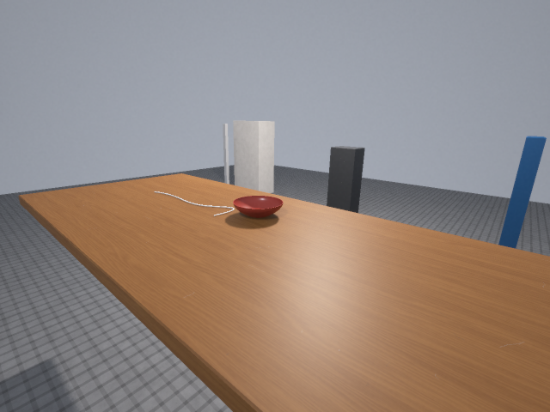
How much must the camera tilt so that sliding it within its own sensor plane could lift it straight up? 16°.
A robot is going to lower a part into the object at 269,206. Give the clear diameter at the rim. 12.1 cm.
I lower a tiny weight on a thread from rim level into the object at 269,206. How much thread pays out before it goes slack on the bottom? 2.7 cm.
